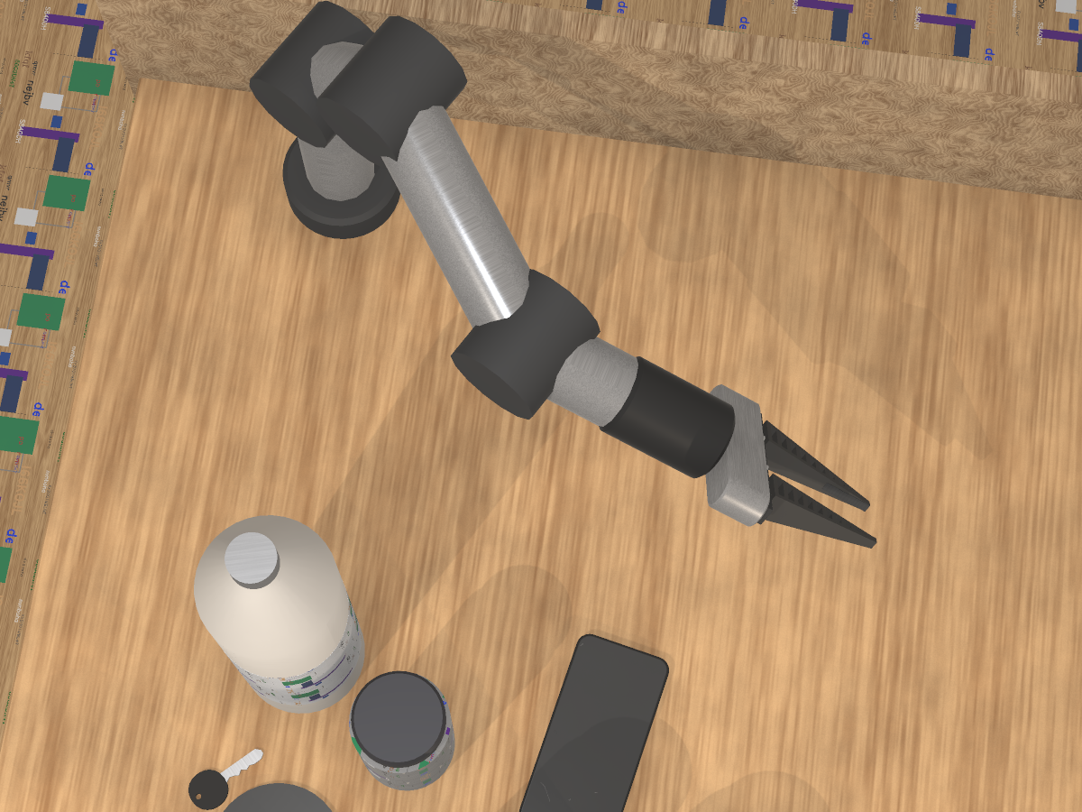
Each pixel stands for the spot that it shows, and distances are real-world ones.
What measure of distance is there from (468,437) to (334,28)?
32.6cm

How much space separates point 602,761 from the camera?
146.1 centimetres

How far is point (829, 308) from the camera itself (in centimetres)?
156.8

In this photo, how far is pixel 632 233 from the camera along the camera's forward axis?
158.3cm

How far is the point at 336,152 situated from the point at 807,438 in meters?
0.402

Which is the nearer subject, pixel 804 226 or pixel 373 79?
pixel 373 79

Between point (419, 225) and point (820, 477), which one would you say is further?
point (820, 477)

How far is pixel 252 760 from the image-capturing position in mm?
1464

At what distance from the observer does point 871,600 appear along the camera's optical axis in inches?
59.25

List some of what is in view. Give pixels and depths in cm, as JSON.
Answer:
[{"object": "bottle", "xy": [280, 613], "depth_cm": 122.8}, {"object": "key", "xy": [217, 782], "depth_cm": 145.9}]

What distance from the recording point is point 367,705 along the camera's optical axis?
1348 millimetres

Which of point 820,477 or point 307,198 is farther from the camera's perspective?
point 307,198

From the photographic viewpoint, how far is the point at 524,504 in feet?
4.993

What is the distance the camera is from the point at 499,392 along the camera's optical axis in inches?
52.80

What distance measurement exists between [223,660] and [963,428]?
1.858 feet

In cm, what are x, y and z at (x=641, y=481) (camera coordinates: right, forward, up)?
(7.4, 152.8, -5.5)

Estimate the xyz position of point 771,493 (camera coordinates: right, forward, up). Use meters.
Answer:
(0.151, 1.365, -0.057)

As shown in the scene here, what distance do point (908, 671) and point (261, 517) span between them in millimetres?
499
